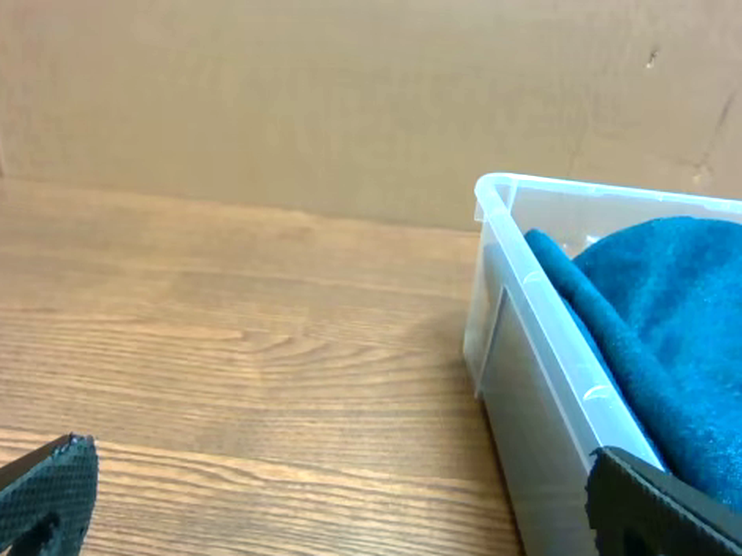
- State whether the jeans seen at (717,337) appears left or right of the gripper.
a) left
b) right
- b
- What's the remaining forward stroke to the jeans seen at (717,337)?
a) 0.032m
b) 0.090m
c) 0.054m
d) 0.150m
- d
